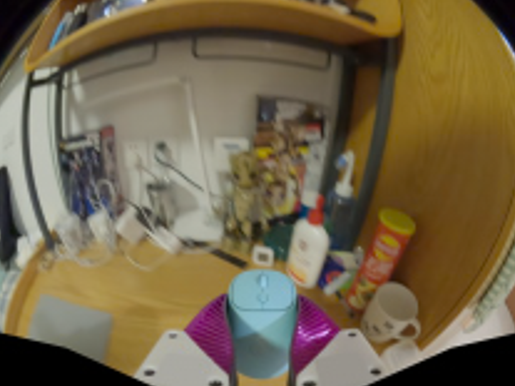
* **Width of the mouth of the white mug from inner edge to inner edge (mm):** 84 mm
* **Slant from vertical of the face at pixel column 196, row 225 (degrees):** 87 degrees
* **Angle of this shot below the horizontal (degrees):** 25 degrees
